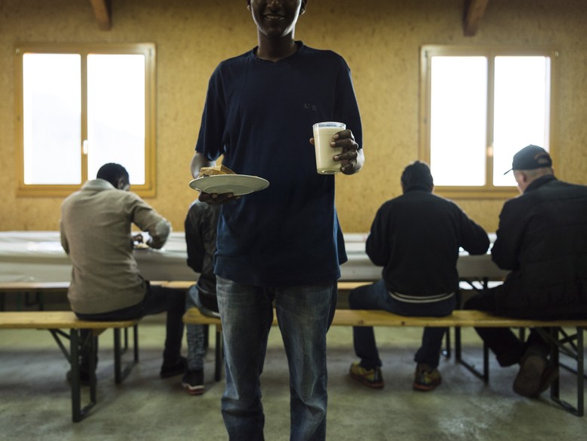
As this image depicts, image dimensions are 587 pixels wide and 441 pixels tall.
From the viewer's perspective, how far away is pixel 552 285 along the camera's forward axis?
7.73 ft

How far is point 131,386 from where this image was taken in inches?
105

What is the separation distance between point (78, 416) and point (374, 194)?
3.55 m

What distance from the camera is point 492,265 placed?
2.89 metres

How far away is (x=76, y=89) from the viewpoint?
16.0 ft

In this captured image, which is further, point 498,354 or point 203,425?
point 498,354

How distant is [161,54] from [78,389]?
3.58 metres

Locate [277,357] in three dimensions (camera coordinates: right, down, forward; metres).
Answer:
(-0.10, 0.86, 3.20)

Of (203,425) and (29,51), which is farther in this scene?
(29,51)

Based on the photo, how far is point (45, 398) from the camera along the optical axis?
2.49 m

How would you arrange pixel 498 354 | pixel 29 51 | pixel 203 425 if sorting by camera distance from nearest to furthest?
pixel 203 425, pixel 498 354, pixel 29 51

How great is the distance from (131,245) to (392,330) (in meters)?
2.25

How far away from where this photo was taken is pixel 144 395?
253 cm

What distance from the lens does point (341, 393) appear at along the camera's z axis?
2597mm

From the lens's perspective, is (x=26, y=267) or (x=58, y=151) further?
(x=58, y=151)

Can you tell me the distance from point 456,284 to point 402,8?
3.43 metres

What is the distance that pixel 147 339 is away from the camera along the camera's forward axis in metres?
3.64

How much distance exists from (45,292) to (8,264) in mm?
1461

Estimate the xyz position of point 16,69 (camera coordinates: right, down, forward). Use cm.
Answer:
(-269, -146, 483)

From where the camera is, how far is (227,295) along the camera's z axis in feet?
3.94

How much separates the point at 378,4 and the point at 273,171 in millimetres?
4421

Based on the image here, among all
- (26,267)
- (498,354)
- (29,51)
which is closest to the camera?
(498,354)

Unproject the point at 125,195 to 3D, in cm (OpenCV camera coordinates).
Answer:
(-82, -12, 246)
